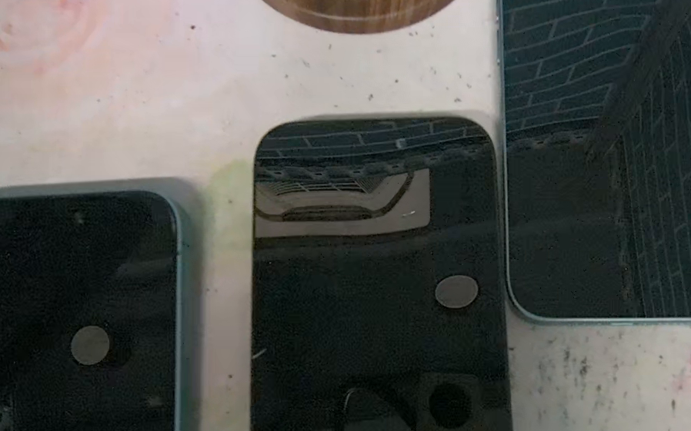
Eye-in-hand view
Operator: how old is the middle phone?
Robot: Can't tell from the photo.
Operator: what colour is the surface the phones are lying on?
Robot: It's mostly off-white with faint pinkish patches.
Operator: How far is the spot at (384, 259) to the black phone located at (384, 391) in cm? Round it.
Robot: 4
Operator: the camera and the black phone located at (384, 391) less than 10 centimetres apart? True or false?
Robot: false
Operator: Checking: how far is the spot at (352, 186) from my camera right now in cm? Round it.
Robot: 16
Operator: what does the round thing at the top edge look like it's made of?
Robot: It looks like wood, going by the brown grain.
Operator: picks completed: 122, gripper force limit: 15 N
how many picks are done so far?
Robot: 122 picks have been completed.
